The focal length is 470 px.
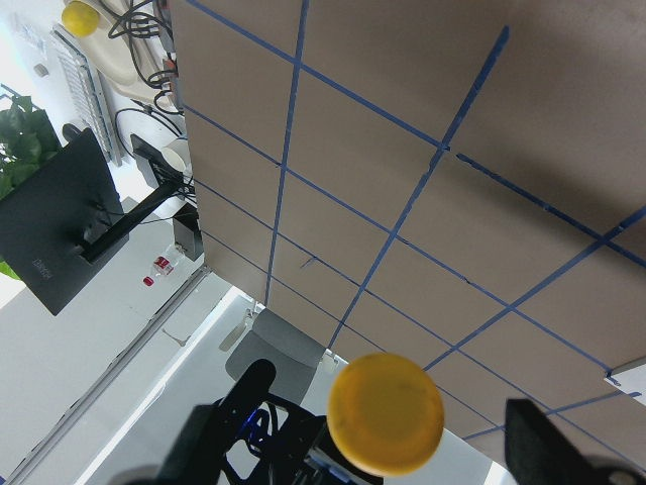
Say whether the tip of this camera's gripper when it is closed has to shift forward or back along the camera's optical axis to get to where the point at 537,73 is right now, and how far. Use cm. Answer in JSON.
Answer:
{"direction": "forward", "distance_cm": 33.9}

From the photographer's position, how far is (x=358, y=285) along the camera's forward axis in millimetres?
1056

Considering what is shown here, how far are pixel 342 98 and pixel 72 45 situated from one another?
0.795 m

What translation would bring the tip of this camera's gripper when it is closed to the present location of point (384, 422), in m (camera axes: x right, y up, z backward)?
(0.010, -0.010, -0.017)

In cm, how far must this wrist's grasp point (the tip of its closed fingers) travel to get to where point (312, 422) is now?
17.0

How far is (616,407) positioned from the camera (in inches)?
33.63

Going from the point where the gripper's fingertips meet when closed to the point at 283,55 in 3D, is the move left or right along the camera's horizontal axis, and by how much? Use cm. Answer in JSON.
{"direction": "left", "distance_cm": 7.3}

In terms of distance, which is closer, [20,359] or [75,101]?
[75,101]

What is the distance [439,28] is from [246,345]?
1985 mm

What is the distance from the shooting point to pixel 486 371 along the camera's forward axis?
1.020m

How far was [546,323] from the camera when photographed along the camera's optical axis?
31.16 inches

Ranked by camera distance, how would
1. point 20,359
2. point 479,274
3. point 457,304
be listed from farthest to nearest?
point 20,359 > point 457,304 > point 479,274

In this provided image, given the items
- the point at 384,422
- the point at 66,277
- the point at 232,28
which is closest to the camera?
the point at 384,422

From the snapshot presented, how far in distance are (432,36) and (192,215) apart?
1.031m

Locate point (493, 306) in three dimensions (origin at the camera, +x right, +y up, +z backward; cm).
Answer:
(30.0, -11.4, -83.8)

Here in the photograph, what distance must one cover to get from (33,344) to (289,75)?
2.290 meters

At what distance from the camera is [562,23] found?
17.76 inches

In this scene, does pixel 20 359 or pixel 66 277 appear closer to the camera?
pixel 66 277

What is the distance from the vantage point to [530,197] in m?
0.622

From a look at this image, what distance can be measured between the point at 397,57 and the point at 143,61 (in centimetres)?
62.4

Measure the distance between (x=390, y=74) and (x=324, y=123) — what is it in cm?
16.1

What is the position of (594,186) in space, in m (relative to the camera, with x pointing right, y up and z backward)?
(0.320, 0.067, -0.558)

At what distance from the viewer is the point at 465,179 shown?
0.660 metres

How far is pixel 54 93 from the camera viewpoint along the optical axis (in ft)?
4.515

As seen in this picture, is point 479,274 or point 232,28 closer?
point 232,28

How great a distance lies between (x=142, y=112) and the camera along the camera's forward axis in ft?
3.877

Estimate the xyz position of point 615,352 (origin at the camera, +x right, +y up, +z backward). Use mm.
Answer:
(465, -176, -750)
